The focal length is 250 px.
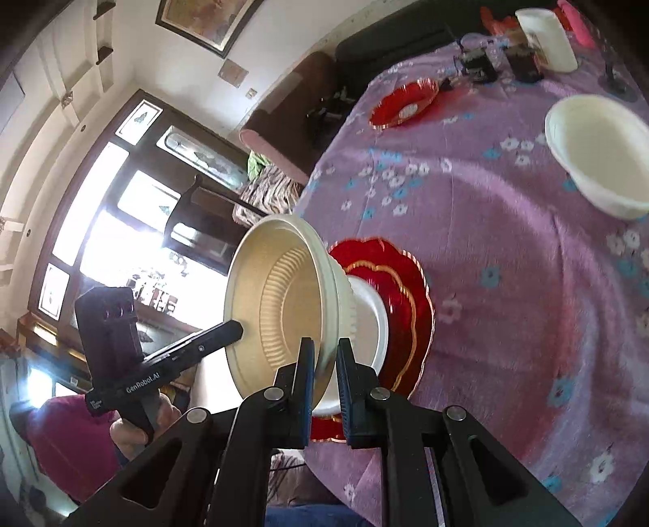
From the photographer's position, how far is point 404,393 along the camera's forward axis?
0.158m

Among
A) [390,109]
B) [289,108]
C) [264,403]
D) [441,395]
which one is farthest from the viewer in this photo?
[289,108]

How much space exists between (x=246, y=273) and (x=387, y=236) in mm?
175

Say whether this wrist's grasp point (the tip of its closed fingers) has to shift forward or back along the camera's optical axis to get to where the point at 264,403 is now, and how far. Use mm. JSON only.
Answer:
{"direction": "back", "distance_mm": 53}

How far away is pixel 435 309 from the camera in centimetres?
21.2

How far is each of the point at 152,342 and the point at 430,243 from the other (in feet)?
10.799

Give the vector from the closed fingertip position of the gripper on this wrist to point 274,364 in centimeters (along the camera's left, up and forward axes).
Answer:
(4.0, -3.4, 7.0)

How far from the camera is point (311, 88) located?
4.174ft

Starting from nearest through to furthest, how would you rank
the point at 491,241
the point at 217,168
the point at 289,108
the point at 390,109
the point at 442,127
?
the point at 491,241
the point at 442,127
the point at 390,109
the point at 289,108
the point at 217,168

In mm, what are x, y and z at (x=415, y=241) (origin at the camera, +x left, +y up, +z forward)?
(-106, 43, 261)

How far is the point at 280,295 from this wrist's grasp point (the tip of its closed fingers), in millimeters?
94

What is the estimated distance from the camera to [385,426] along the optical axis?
65 millimetres

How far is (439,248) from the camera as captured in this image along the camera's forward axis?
0.235m

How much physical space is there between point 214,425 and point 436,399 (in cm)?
17.5

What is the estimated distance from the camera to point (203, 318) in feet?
10.918

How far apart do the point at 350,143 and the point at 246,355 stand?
46.2 centimetres

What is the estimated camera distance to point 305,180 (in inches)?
60.04

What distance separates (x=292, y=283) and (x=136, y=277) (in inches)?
136.34

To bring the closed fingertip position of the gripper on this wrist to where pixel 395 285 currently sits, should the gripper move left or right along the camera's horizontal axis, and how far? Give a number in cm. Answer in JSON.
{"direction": "right", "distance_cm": 6.8}

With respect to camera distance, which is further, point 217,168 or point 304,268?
point 217,168

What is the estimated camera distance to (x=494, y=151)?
21.4 cm

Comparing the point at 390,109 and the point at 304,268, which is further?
the point at 390,109

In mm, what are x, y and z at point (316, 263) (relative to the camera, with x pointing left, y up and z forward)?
(2, 8, 126)

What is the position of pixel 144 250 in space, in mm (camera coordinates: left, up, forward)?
(2289, 386, 2632)

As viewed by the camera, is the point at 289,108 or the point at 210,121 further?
the point at 210,121

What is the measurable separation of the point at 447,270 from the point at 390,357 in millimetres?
99

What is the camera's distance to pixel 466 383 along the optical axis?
6.37 inches
